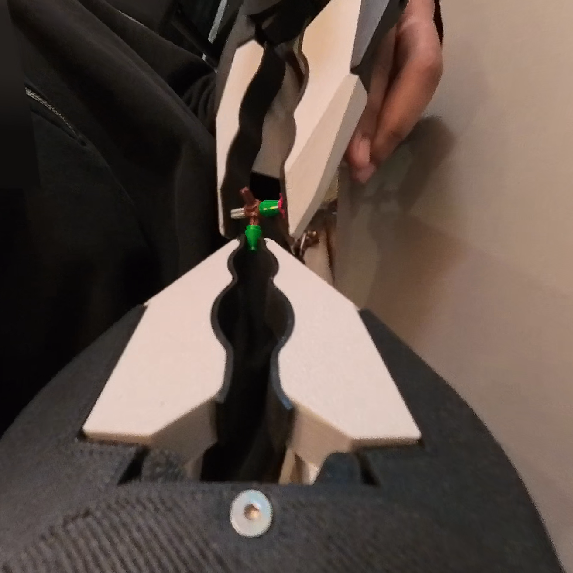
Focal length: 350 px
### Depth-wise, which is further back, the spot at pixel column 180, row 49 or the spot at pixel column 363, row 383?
Ranking the spot at pixel column 180, row 49 and the spot at pixel column 363, row 383 by depth, the farther comes out as the spot at pixel column 180, row 49.

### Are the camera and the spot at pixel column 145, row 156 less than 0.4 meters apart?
Yes.

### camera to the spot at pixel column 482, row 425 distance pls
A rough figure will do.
The range from the camera to the spot at pixel column 482, row 425 is 0.07 meters.

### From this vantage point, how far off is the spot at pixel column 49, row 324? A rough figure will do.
The camera is separated from the spot at pixel column 49, row 324 by 0.20 meters.

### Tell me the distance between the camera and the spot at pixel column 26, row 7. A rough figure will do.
From where the picture was taken, the spot at pixel column 26, row 7 is about 0.23 meters away.

